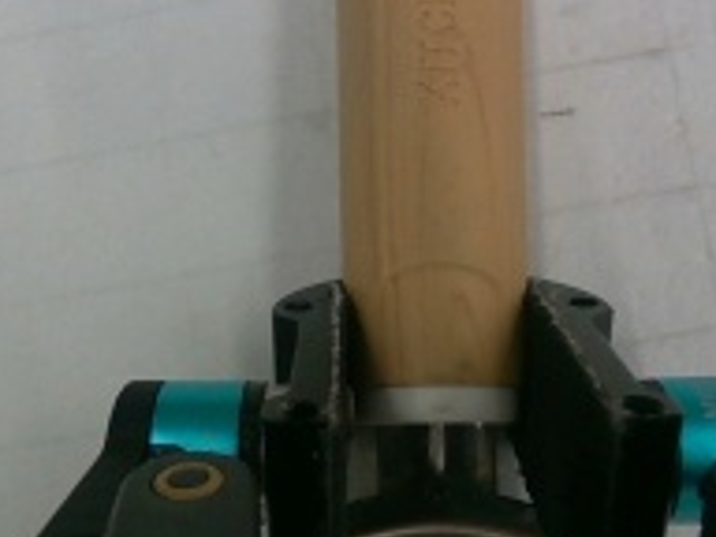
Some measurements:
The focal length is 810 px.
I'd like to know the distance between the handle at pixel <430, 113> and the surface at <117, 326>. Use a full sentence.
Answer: The 3D distance between the handle at pixel <430, 113> and the surface at <117, 326> comes to 5.3 cm.
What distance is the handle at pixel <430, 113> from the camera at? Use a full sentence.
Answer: The handle at pixel <430, 113> is at a depth of 8.8 cm.
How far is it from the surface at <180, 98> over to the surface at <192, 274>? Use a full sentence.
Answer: The real-world distance between the surface at <180, 98> and the surface at <192, 274> is approximately 2.5 cm.
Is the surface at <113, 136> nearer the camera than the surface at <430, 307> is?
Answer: No.
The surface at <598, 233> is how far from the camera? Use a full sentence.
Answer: The photo places the surface at <598, 233> at a depth of 10.9 cm.
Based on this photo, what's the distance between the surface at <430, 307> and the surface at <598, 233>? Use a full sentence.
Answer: Between the surface at <430, 307> and the surface at <598, 233>, the distance is 3.4 cm.
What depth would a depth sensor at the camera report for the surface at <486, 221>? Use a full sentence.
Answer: Along the camera's viewing axis, the surface at <486, 221> is 8.7 cm out.
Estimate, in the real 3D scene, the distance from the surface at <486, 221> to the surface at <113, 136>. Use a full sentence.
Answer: The real-world distance between the surface at <486, 221> and the surface at <113, 136> is approximately 5.8 cm.
